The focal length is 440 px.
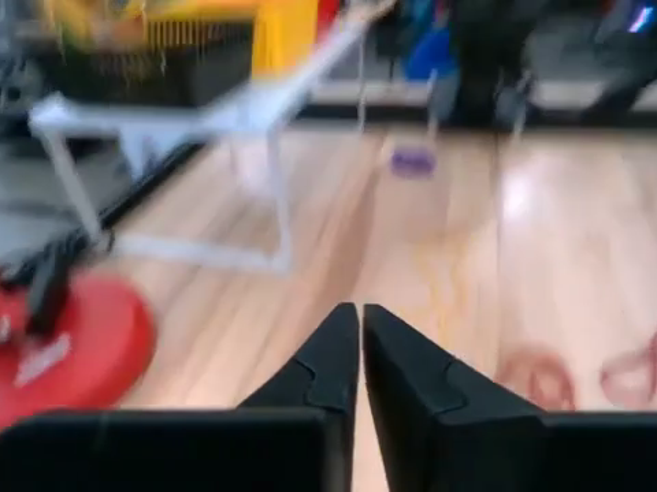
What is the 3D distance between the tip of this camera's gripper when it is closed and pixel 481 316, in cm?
24.6

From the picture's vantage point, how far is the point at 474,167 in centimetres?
51.5

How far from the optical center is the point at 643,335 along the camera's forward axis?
0.998 ft

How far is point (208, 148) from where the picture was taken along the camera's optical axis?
0.618m

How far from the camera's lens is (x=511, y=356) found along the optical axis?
0.979 feet

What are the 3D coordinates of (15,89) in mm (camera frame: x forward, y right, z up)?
(2495, -1798, 900)

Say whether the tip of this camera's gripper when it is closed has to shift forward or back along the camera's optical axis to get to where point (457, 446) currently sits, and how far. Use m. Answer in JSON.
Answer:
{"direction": "back", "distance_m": 0.058}

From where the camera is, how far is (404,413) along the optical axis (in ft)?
0.234

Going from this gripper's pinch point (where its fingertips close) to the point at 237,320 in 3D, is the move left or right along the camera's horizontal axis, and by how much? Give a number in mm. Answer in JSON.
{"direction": "left", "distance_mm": 80}

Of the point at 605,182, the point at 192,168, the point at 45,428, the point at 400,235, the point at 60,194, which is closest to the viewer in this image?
the point at 45,428

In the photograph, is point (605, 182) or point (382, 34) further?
point (382, 34)

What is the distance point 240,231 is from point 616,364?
331 millimetres

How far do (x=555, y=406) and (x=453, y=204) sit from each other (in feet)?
0.773

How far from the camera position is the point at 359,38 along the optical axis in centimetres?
53.2

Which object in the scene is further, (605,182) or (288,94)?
(605,182)

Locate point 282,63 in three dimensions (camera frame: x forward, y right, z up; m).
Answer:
(0.393, -0.041, 0.162)

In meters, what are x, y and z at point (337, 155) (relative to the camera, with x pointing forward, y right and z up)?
(0.571, 0.011, 0.117)

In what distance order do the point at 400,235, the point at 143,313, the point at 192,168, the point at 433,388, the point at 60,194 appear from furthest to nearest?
the point at 60,194, the point at 192,168, the point at 400,235, the point at 143,313, the point at 433,388

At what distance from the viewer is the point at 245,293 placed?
370 mm

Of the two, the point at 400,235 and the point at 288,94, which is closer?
the point at 288,94

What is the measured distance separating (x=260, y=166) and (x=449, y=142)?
0.802 feet

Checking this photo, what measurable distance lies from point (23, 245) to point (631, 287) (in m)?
2.311

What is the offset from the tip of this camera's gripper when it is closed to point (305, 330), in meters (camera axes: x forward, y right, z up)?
(0.223, -0.025, -0.043)

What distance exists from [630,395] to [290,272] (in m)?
0.256

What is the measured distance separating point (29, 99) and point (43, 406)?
9.373ft

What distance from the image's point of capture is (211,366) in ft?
1.019

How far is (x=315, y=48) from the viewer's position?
18.19 inches
